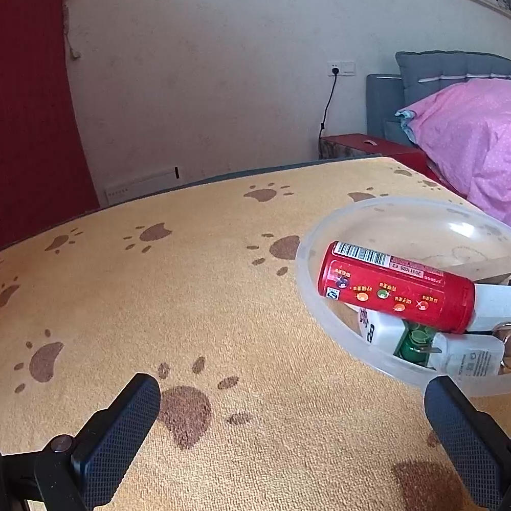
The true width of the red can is 0.032 m.
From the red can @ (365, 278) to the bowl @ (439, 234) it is 0.179 m.
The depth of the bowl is 0.298 m.
